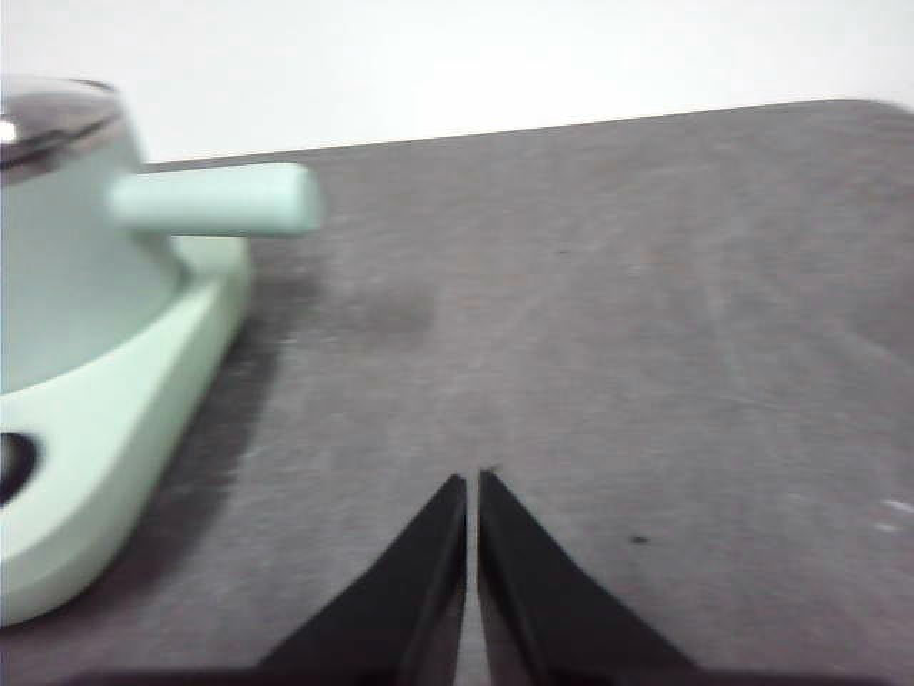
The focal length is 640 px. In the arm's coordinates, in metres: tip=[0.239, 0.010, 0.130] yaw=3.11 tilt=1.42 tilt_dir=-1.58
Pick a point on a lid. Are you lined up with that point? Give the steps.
Lid: at (59, 132)
Spot straight below the gripper: below the image
Error right in the image: about -0.156 m
Error up in the image: about 0.171 m
Image right, in the arm's axes = (cos(yaw), sin(yaw)) = (cos(3.11), sin(3.11)) = (-1.000, 0.032)
Image up, in the arm's axes = (-sin(yaw), cos(yaw)) = (-0.032, -1.000)
Move = error right * image right + error up * image up = -0.156 * (-1.000, 0.032) + 0.171 * (-0.032, -1.000) = (0.151, -0.176) m
New position = tip + move = (0.239, 0.010) + (0.151, -0.176) = (0.390, -0.166) m
Length of the move = sqrt(0.151^2 + (-0.176)^2) = 0.232 m
Lined up (within 0.02 m)? 0.232 >= 0.02, so no
